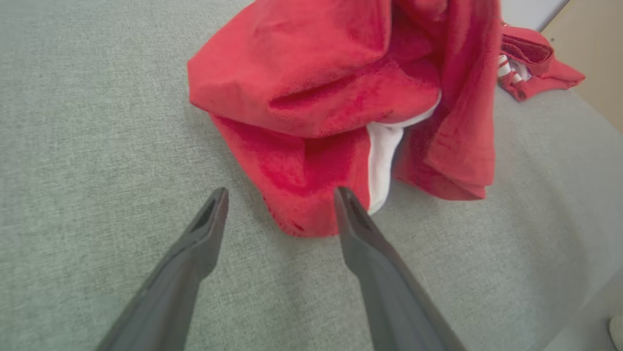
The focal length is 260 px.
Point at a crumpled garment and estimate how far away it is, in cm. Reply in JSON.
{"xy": [321, 79], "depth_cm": 9.5}
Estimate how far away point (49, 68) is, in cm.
15.9
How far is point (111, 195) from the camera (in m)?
0.13
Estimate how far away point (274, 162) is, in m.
0.13
